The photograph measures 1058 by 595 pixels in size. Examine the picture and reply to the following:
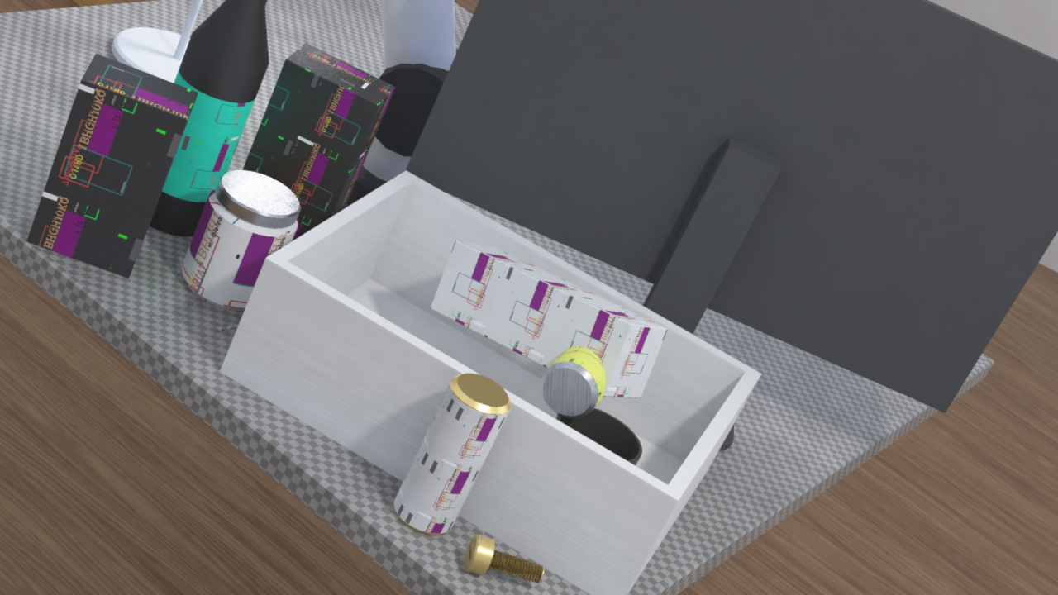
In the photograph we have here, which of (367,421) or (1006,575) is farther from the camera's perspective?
(1006,575)

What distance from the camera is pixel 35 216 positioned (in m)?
1.670

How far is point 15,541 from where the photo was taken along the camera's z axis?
2374 millimetres

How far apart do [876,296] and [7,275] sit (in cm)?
152.8

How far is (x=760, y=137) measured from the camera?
5.976 feet

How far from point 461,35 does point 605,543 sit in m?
1.209

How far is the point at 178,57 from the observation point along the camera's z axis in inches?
83.18

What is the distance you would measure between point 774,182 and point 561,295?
29.6 centimetres

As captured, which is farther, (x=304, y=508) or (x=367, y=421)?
(x=304, y=508)

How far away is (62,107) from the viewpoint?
6.337ft

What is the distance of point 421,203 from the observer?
1838 mm

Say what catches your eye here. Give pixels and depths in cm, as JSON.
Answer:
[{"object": "jar", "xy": [238, 236], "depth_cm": 168.5}, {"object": "monitor", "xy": [769, 164], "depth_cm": 180.4}]

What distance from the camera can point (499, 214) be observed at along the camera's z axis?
6.185 feet

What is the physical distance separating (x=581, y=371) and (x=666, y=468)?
233mm

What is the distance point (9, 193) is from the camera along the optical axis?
1.742m

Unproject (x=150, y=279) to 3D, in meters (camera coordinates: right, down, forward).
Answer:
(-0.345, -0.016, 1.715)

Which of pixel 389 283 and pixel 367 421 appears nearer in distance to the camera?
pixel 367 421

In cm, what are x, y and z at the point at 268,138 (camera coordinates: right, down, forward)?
(-25.8, -15.7, 185.7)
